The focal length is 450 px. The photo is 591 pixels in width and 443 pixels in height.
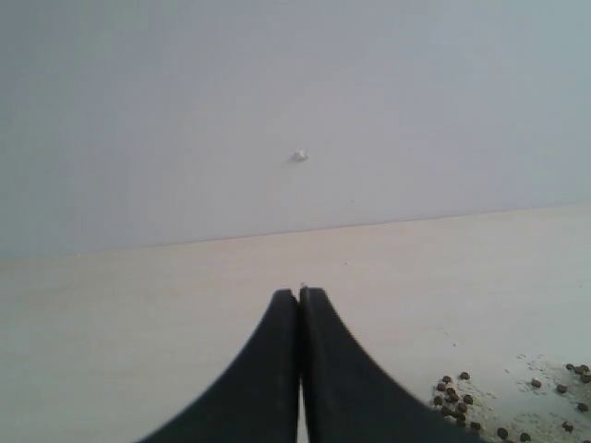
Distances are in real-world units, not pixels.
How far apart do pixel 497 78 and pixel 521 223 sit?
23.3 centimetres

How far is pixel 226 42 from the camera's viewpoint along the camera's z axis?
1.989 ft

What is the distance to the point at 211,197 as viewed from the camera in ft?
2.267

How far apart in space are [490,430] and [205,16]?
0.548 m

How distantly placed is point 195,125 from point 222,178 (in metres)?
0.088

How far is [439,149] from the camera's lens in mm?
713

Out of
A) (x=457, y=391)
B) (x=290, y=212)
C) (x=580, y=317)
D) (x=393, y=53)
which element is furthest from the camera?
(x=290, y=212)

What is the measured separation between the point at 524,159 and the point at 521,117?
0.235ft

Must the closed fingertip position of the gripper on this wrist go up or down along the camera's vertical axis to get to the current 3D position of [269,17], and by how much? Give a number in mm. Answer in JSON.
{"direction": "up", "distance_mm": 273}

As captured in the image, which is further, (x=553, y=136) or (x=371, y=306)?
(x=553, y=136)

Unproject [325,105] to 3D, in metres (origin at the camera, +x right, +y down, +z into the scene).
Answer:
(0.046, -0.138, 0.660)

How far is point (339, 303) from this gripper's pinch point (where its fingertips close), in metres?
0.437

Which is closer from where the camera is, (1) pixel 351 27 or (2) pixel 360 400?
(2) pixel 360 400

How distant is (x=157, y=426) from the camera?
384 millimetres

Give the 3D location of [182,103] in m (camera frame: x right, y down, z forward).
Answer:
(-0.154, -0.134, 0.630)

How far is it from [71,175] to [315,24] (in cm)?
39.9

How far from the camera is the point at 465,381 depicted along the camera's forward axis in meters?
0.416

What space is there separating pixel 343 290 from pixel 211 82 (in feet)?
1.081

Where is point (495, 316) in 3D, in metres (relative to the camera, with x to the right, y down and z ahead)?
(0.222, 0.127, 0.505)

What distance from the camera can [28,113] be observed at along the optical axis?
0.607 m

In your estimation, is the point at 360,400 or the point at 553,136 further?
the point at 553,136

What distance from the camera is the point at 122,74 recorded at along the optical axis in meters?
0.604

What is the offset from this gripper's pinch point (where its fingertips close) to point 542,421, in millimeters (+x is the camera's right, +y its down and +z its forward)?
(200, 147, 252)

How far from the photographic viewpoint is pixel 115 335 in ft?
1.649

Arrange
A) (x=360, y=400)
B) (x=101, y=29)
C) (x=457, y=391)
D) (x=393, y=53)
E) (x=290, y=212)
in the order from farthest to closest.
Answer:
1. (x=290, y=212)
2. (x=393, y=53)
3. (x=101, y=29)
4. (x=457, y=391)
5. (x=360, y=400)

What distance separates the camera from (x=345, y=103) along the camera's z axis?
0.663 metres

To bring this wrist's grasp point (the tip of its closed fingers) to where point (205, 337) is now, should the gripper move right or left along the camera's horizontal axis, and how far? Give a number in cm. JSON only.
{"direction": "left", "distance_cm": 9.7}
